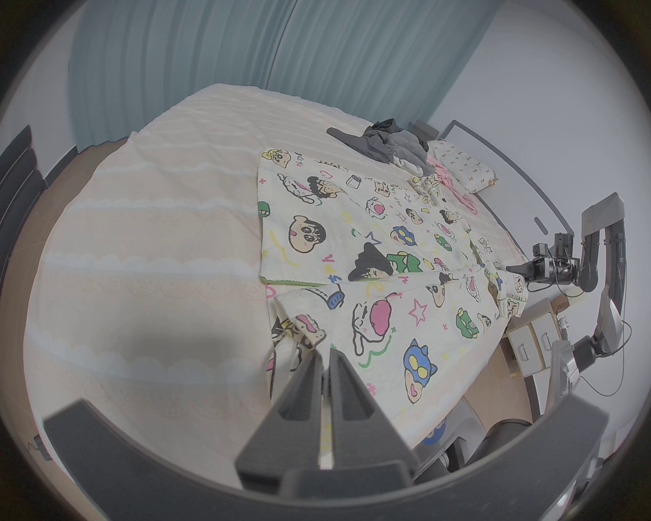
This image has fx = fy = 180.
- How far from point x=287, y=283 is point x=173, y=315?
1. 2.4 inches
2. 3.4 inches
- 2
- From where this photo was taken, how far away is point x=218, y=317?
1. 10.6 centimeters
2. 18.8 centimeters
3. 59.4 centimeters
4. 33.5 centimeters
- 1
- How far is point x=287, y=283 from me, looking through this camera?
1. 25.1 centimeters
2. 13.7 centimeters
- 2
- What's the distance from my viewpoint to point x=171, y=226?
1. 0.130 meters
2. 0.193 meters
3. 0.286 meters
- 1
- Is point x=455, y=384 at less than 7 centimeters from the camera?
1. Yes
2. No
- 2
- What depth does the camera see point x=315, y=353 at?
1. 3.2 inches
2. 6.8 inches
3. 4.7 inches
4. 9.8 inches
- 1
